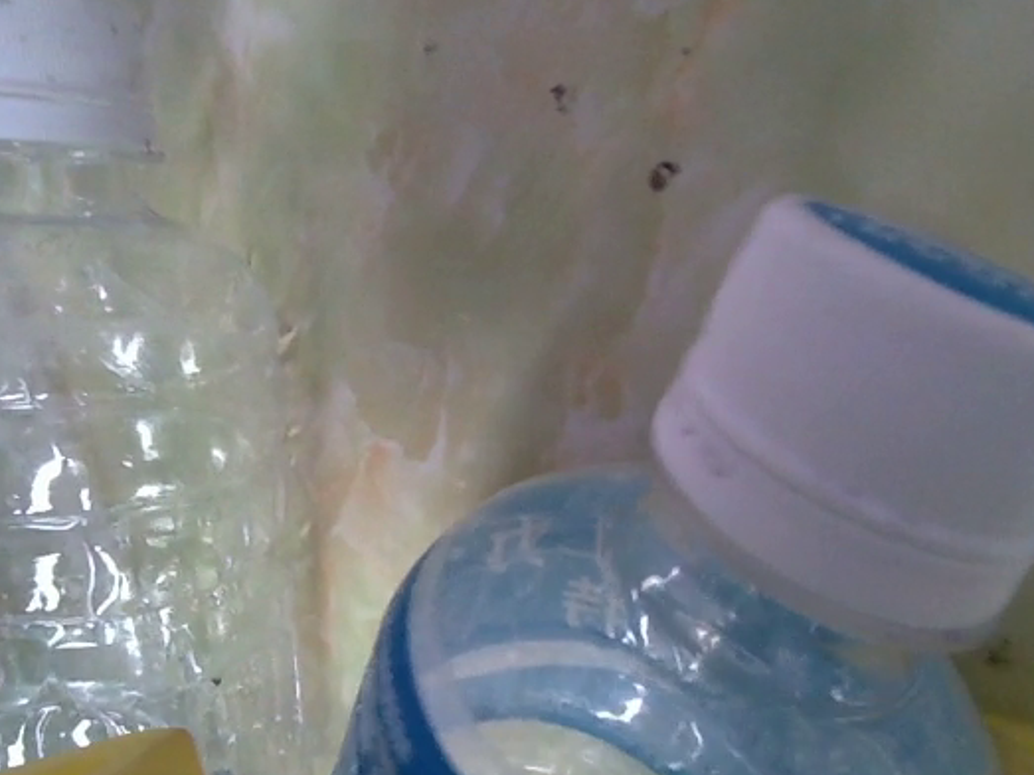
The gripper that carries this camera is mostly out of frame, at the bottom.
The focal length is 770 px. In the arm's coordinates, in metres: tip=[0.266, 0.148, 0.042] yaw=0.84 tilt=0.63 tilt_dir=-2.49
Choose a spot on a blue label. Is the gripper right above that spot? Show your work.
Blue label: pixel (1001, 289)
Going straight down, the gripper lands at: (557, 759)
Error right in the image ≈ 0.036 m
Error up in the image ≈ 0.055 m
Image right, in the arm's axes = (cos(yaw), sin(yaw)) = (cos(0.84), sin(0.84)) = (0.667, 0.745)
Image up, in the arm's axes = (-sin(yaw), cos(yaw)) = (-0.745, 0.667)
Move = error right · image right + error up · image up = 0.036 · (0.667, 0.745) + 0.055 · (-0.745, 0.667) = (-0.017, 0.064) m
New position = tip + move = (0.266, 0.148) + (-0.017, 0.064) = (0.249, 0.212) m
Distance to move = √((-0.017)² + 0.064²) = 0.066 m
Lined up (within 0.02 m)? 0.066 ≥ 0.02, so no
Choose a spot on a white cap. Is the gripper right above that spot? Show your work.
White cap: pixel (886, 416)
Going straight down, the gripper lands at: (557, 759)
Error right in the image ≈ 0.031 m
Error up in the image ≈ 0.046 m
Image right, in the arm's axes = (cos(yaw), sin(yaw)) = (cos(0.84), sin(0.84)) = (0.667, 0.745)
Image up, in the arm's axes = (-sin(yaw), cos(yaw)) = (-0.745, 0.667)
Move = error right · image right + error up · image up = 0.031 · (0.667, 0.745) + 0.046 · (-0.745, 0.667) = (-0.014, 0.054) m
New position = tip + move = (0.266, 0.148) + (-0.014, 0.054) = (0.252, 0.202) m
Distance to move = √((-0.014)² + 0.054²) = 0.056 m
Lined up (within 0.02 m)? 0.056 ≥ 0.02, so no
